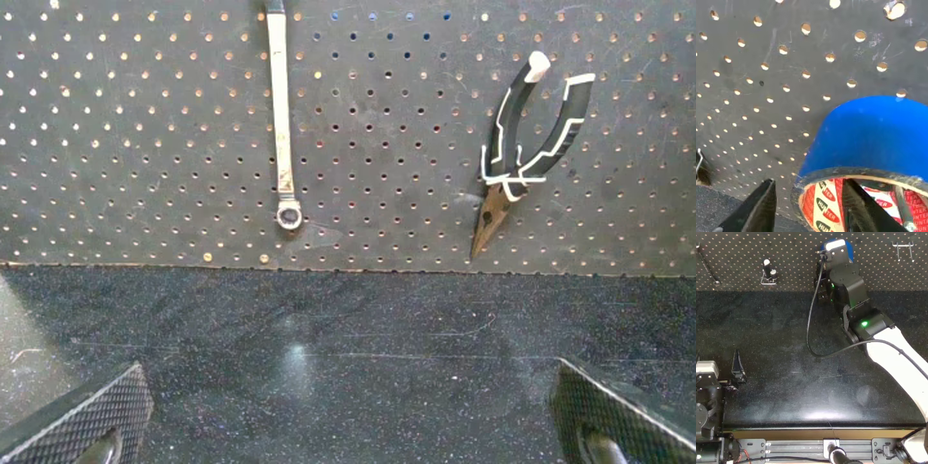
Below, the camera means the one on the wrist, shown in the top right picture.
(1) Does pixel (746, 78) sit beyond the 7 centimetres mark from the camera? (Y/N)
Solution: Y
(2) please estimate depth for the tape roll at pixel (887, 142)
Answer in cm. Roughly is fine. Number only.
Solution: 8
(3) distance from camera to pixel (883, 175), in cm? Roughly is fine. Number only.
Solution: 7
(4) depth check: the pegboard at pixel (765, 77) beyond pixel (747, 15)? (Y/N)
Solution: Y
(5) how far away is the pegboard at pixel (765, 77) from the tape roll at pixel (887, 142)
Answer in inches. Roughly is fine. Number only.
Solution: 3
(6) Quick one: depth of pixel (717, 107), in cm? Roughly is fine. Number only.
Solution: 17
